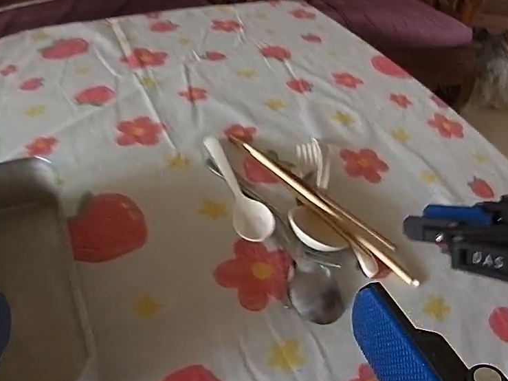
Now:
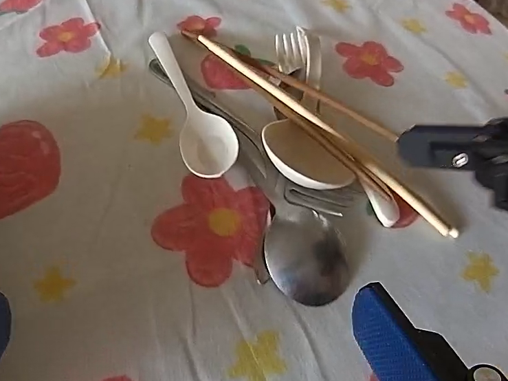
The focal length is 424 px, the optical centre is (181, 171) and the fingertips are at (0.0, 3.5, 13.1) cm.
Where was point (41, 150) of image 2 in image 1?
[130, 217]
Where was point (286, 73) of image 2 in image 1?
[304, 173]
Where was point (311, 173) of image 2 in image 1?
[320, 240]
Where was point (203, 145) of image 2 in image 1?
[248, 221]
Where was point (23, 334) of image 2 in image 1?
[123, 338]
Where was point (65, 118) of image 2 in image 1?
[146, 195]
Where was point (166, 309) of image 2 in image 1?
[225, 324]
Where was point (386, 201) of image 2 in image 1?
[369, 260]
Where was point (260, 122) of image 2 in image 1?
[286, 206]
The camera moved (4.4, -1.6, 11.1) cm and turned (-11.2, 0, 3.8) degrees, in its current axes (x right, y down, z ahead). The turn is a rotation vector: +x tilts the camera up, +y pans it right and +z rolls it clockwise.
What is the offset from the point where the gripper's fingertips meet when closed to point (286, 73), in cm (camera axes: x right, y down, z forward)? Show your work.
In image 1: (304, 173)
Lens distortion: small
With the camera's turn undone = (304, 173) rotated by (11.2, 0, -3.8) degrees = (304, 81)
Shift in x = 304 − 286 = 18 px
Pixels from centre = 304 − 181 = 123 px
Depth = (focal length × move right − pixels from centre × move ahead) ÷ shift = (424 × 4.4 − 123 × 11.1) ÷ 18 = (1865.6 − 1365.3) ÷ 18 = 500.3 ÷ 18 = 27.8 cm
Right of the camera ≈ 7.2 cm
Down from the camera ≈ -6.7 cm
From the fingertips = (right, down, depth) − fingertips = (7.2, -6.7, 27.8) − (0.0, 3.5, 13.1) = (7.2, -10.2, 14.7) cm
If I closed now, would that point be between the fingertips? no
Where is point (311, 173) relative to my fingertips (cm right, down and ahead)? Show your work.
In image 1: (320, 240)
Lens distortion: too large to triangulate
Estimated depth ≈ 20.0 cm
Right of the camera ≈ 6.3 cm
Down from the camera ≈ 0.1 cm
From the fingertips = (right, down, depth) − fingertips = (6.3, 0.1, 20.0) − (0.0, 3.5, 13.1) = (6.3, -3.4, 6.9) cm
If I closed now, would that point be between the fingertips? no
